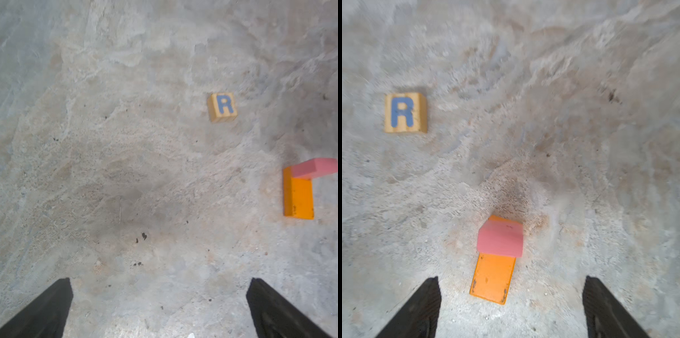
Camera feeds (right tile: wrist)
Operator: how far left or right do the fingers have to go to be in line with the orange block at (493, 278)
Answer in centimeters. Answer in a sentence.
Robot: To line the gripper up with the orange block at (493, 278), it needs to move 1.2 cm to the left.
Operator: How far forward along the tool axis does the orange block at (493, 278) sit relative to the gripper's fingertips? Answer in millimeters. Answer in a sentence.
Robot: The approach-axis offset between the TCP and the orange block at (493, 278) is 55 mm.
